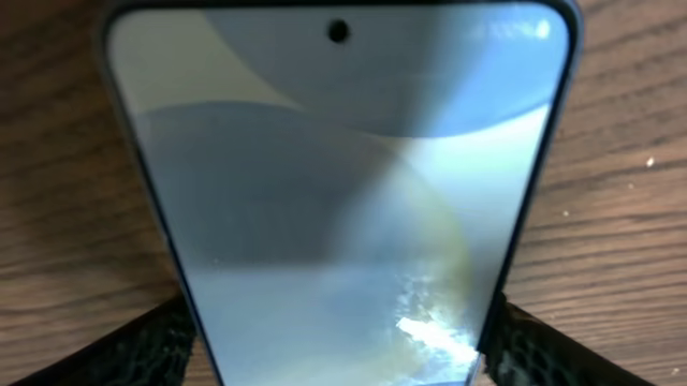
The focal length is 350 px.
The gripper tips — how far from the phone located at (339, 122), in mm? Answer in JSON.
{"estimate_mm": 59}
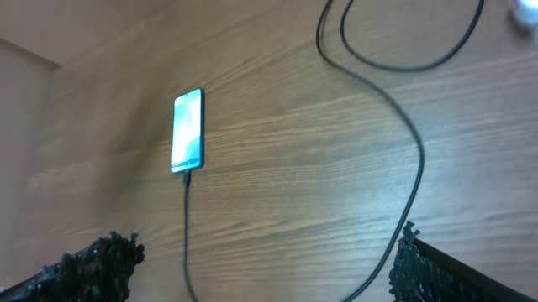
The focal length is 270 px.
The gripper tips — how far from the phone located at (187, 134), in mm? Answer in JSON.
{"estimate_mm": 446}
